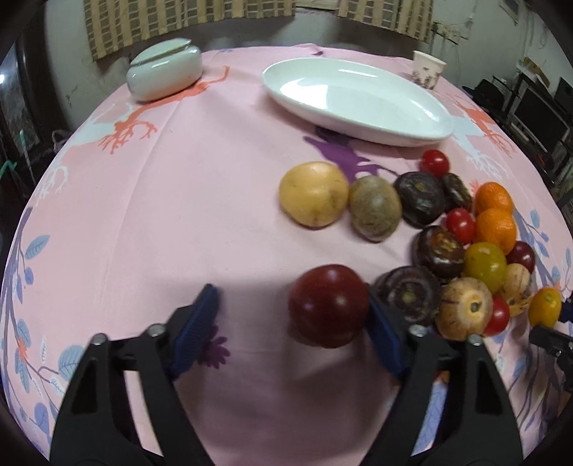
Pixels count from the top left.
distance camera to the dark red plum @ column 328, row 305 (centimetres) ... 8.9
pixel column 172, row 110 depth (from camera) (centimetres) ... 23.1
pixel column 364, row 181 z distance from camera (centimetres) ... 13.0
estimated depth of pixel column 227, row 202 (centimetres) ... 15.2
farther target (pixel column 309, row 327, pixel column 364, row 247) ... pixel column 364, row 247
